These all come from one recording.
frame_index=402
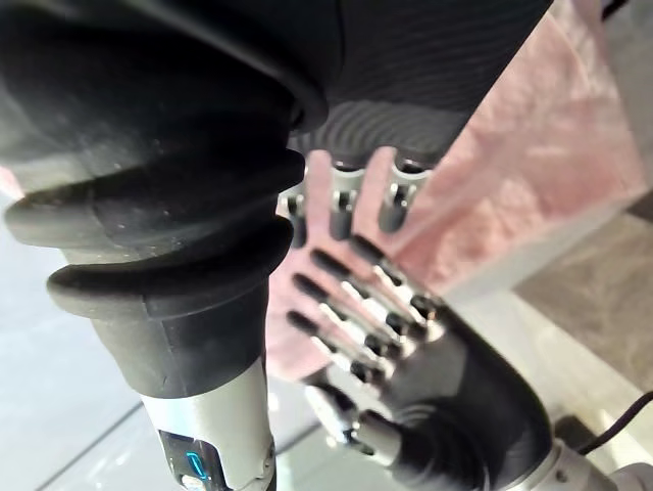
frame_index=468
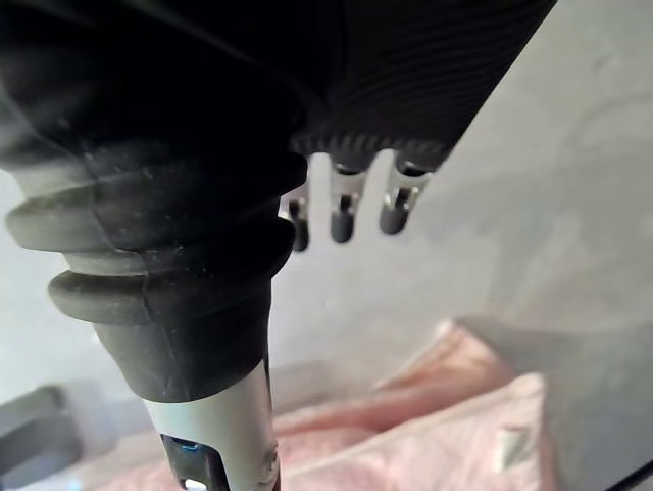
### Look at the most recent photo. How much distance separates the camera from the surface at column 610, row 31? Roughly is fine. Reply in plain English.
About 12 inches.

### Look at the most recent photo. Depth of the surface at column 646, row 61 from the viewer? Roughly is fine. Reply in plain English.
Roughly 12 inches.

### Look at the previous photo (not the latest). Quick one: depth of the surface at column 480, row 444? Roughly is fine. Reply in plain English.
7 inches from the camera.

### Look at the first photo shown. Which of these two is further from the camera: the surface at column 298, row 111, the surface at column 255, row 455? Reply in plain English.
It's the surface at column 255, row 455.

